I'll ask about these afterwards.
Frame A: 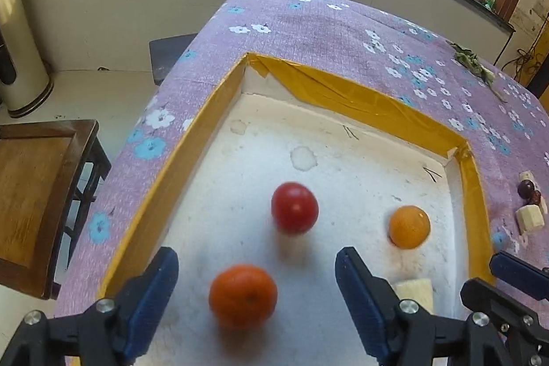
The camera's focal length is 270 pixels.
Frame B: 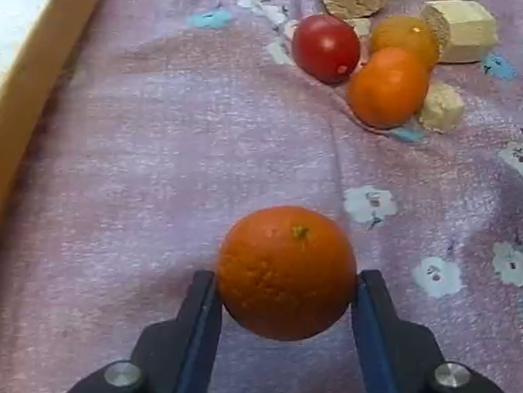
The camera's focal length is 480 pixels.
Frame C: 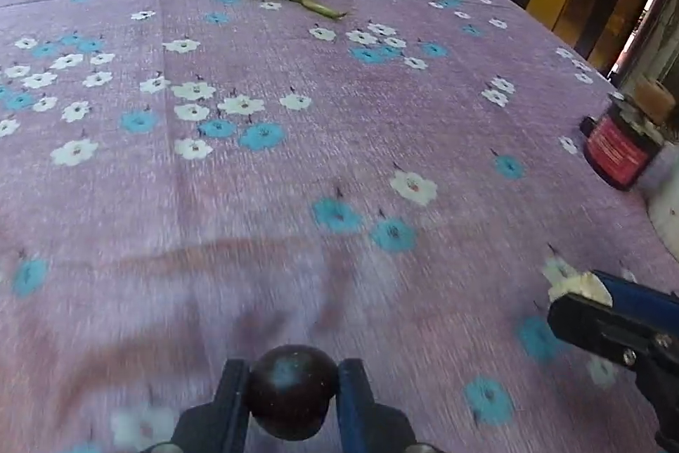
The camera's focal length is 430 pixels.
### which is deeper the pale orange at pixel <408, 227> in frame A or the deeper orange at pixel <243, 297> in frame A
The pale orange, by depth.

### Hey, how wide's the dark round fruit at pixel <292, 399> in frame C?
I'd estimate 0.9 inches.

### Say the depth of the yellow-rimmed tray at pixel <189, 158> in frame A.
6.5 inches or so.

